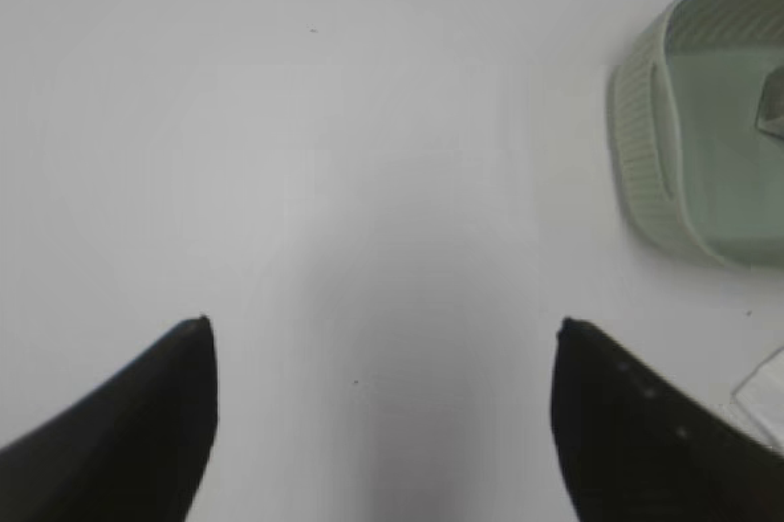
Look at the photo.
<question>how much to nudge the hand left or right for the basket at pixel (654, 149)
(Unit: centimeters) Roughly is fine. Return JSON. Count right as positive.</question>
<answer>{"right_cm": 14}</answer>
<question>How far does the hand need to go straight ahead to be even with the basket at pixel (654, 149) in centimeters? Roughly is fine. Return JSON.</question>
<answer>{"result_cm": 22}</answer>
